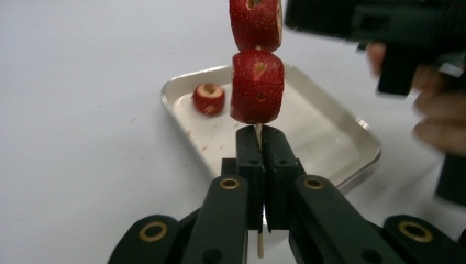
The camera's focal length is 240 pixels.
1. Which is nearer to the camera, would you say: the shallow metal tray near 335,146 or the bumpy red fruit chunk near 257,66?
bumpy red fruit chunk
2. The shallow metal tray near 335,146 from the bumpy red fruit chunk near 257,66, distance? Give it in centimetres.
16.1
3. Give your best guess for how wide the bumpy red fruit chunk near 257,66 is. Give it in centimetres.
1.7
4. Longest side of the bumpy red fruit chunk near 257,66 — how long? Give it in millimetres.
26
